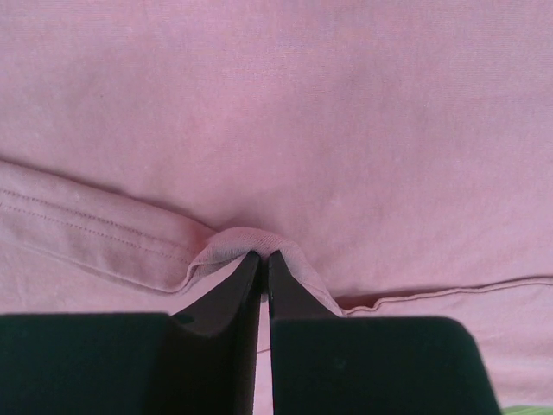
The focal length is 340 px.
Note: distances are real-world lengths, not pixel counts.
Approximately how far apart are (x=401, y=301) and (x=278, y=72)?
0.493 feet

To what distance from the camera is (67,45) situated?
138 millimetres

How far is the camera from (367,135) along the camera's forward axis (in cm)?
16.3

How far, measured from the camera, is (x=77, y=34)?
137 mm

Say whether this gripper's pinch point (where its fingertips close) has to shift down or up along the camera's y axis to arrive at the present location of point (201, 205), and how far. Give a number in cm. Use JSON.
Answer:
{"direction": "up", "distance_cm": 2.2}

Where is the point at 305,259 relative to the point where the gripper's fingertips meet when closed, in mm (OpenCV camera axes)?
(21, 7, 32)

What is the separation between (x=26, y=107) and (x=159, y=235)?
0.08 m

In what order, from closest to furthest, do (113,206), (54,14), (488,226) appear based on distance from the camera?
(54,14) → (113,206) → (488,226)

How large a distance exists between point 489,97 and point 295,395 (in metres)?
0.18

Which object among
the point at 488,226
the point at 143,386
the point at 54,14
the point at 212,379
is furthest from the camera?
the point at 488,226

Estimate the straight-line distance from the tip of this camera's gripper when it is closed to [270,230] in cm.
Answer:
3.3

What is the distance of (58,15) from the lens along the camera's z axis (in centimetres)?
13.4

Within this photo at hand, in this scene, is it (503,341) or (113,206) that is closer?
(113,206)

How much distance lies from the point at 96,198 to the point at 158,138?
0.04 metres

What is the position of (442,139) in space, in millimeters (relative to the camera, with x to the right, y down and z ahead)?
(81, -36, 166)

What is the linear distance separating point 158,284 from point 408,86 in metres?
0.16

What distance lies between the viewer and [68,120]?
151 mm

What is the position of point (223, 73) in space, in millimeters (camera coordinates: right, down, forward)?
(-24, -60, 147)

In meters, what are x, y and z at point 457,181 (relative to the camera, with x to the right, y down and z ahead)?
(0.094, -0.016, 0.177)

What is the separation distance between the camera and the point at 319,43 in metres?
0.14

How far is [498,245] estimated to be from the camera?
19.6cm

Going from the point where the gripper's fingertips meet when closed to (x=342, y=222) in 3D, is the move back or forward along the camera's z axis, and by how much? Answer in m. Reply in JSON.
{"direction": "forward", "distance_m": 0.033}

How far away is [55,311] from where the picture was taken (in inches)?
7.66

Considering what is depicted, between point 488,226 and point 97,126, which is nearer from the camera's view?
point 97,126

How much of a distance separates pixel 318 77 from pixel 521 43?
0.09 metres

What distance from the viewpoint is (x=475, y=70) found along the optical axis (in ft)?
0.50
